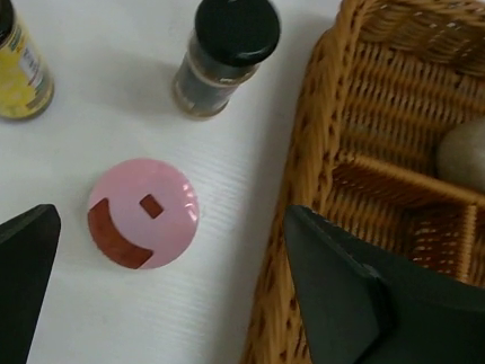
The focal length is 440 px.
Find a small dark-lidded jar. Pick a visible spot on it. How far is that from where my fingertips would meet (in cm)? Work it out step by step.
Where the fingertips would meet: pixel (169, 215), depth ~ 14.9 cm
Small dark-lidded jar: pixel (235, 35), depth ~ 20.2 cm
Forward = object depth - fingertip depth = 20.2 - 14.9 = 5.3 cm
Right of the fingertips ~ 2.8 cm
Down from the fingertips ~ -7.7 cm
Total distance = sqrt(forward**2 + right**2 + down**2) = sqrt(5.3**2 + 2.8**2 + (-7.7)**2) = 9.8 cm
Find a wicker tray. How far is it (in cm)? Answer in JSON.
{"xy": [419, 59], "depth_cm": 32.8}
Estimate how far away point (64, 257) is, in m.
0.276
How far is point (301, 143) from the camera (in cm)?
28.5
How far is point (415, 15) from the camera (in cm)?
28.7
